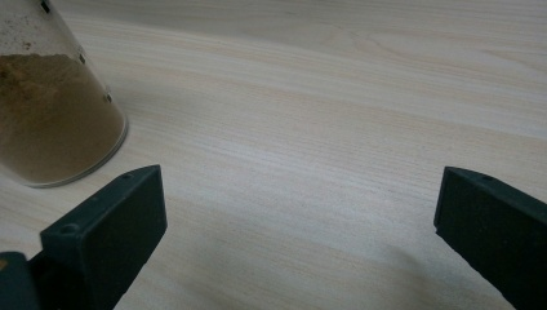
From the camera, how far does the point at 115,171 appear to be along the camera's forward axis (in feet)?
0.573

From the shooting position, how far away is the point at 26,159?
0.147m

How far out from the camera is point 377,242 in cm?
13.9

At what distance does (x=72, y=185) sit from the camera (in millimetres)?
170

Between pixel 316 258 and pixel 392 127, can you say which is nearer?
pixel 316 258

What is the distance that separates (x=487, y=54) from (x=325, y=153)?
17.1cm

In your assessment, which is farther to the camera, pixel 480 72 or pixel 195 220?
pixel 480 72

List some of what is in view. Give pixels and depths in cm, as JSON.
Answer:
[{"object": "powder jar", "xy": [52, 110], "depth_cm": 14.2}]

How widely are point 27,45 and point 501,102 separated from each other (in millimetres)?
276

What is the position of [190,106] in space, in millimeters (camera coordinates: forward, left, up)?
(206, 61, 35)

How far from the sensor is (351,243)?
0.139 metres

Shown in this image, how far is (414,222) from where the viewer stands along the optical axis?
14.4 cm

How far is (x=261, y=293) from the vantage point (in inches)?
5.01

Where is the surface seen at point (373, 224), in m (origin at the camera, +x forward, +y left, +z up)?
(0.145, -0.052, -0.036)

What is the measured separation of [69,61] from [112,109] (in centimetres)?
4.0

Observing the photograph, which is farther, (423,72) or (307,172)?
(423,72)

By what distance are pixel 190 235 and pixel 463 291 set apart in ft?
0.428

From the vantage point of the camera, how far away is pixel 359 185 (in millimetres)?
159
